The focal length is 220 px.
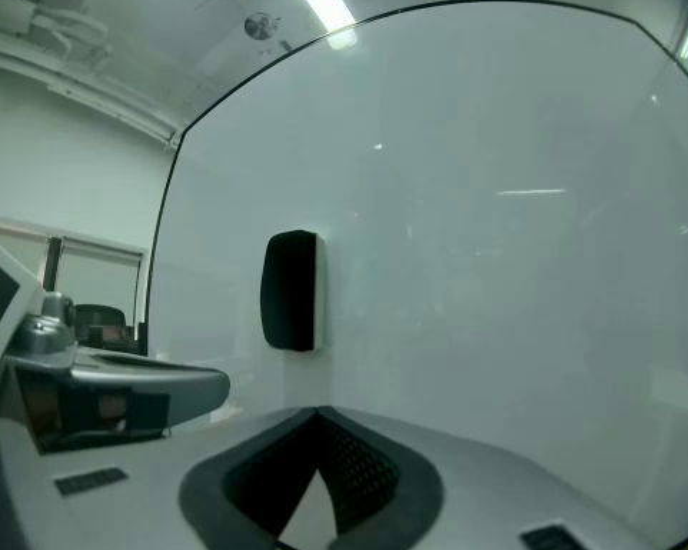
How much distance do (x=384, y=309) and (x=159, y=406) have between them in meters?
0.169

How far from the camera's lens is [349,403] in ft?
0.565

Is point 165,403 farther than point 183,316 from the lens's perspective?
No

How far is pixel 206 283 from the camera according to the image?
28.0 centimetres

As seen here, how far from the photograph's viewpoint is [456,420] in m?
0.139

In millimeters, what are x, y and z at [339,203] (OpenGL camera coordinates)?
(-3, 73, -218)

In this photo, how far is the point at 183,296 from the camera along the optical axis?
30.2 cm

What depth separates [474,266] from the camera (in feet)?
0.528

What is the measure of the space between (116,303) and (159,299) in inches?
68.97

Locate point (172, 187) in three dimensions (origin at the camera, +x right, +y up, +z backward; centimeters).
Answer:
(-39.9, 22.3, -41.0)

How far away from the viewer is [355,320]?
18.7 cm

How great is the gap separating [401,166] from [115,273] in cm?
219.9

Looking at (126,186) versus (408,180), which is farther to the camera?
(126,186)

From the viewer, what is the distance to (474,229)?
166 mm

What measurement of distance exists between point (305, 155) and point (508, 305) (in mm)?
261

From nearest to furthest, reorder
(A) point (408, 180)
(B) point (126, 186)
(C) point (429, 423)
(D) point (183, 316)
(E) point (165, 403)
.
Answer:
(E) point (165, 403) → (C) point (429, 423) → (A) point (408, 180) → (D) point (183, 316) → (B) point (126, 186)

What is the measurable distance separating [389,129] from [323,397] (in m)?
0.282

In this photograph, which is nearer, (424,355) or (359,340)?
(424,355)

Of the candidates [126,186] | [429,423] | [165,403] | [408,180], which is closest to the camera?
[165,403]

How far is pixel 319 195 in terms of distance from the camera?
0.754 ft

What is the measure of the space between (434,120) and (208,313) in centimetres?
36.3

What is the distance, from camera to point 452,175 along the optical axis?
0.595 ft

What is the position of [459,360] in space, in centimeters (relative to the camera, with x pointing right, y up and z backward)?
(9.0, -6.3, -15.0)
